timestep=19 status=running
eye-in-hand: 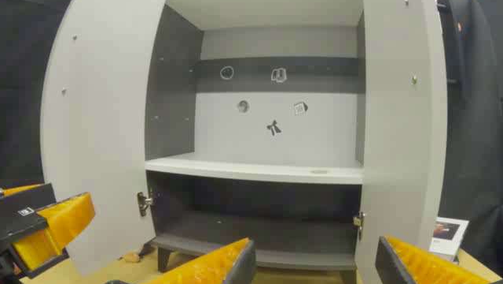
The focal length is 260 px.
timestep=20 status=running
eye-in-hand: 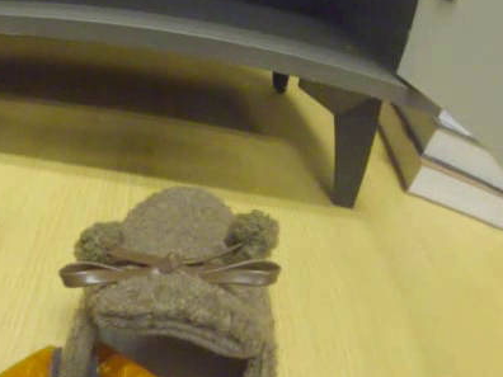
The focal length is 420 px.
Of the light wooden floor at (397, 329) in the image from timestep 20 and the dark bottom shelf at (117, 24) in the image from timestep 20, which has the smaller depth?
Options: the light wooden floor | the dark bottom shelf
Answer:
the dark bottom shelf
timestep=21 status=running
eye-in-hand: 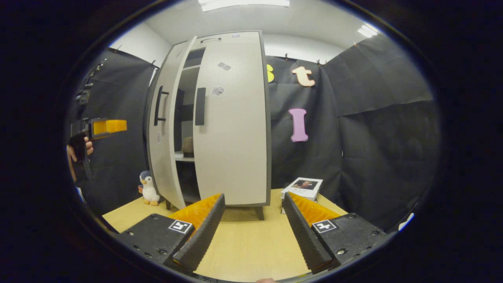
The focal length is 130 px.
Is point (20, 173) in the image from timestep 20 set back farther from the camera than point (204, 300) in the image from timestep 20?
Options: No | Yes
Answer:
Yes
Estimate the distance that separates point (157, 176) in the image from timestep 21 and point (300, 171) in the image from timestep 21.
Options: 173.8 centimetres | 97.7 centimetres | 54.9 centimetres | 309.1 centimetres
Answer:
97.7 centimetres
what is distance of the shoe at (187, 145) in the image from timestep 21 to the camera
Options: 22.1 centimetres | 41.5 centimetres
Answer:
41.5 centimetres
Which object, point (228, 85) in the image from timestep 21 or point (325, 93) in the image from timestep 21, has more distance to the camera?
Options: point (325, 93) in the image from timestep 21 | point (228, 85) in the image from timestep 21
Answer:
point (325, 93) in the image from timestep 21
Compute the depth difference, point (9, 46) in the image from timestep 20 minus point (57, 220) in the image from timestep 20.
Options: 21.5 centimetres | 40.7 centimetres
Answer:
21.5 centimetres
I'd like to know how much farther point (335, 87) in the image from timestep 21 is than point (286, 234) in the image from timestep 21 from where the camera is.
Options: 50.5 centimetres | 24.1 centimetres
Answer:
50.5 centimetres
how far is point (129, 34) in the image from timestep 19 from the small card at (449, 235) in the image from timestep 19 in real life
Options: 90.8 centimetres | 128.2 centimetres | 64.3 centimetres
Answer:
90.8 centimetres
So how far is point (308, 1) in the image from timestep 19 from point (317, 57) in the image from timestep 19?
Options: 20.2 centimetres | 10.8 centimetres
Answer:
20.2 centimetres
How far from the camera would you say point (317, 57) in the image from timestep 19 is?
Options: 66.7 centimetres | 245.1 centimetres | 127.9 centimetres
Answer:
66.7 centimetres
